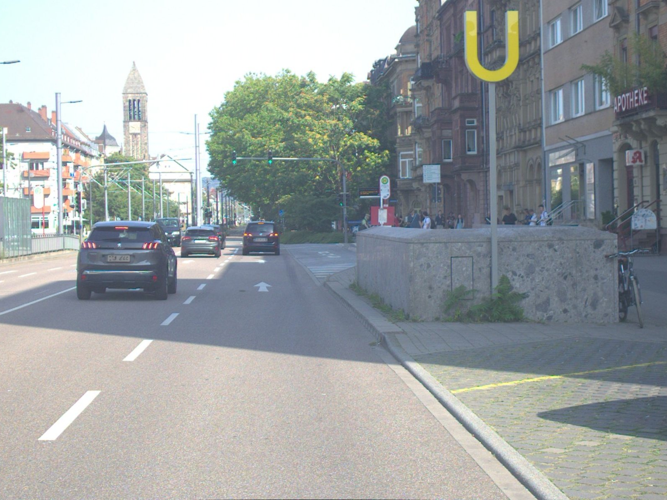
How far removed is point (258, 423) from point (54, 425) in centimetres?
154

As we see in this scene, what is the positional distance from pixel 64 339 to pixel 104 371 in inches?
167

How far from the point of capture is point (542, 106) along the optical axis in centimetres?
7021

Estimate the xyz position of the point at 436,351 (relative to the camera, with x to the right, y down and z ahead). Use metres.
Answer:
(1.20, 1.18, 16.71)

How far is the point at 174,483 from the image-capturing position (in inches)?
322

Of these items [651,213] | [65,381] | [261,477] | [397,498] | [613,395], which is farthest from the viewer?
[651,213]

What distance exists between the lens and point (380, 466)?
8935mm

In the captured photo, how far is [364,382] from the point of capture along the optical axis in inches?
540

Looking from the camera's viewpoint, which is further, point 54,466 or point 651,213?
point 651,213

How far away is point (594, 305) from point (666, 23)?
29.2 metres

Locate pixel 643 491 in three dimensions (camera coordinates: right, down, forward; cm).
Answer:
(174, 135, 806)

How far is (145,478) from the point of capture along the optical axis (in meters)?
8.42

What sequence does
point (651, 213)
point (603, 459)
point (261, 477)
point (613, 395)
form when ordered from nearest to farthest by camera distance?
point (261, 477) < point (603, 459) < point (613, 395) < point (651, 213)

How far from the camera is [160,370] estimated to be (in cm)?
1484

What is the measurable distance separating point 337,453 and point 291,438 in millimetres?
607

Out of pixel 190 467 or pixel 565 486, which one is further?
pixel 190 467

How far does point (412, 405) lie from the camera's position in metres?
12.0

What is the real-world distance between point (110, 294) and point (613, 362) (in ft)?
54.5

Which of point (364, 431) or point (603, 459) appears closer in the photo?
point (603, 459)

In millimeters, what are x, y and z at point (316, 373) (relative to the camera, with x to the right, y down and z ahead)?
(-179, 1259, 14597)

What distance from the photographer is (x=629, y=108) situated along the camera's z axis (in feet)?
158

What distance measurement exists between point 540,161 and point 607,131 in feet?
46.5

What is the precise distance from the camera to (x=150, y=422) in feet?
36.0
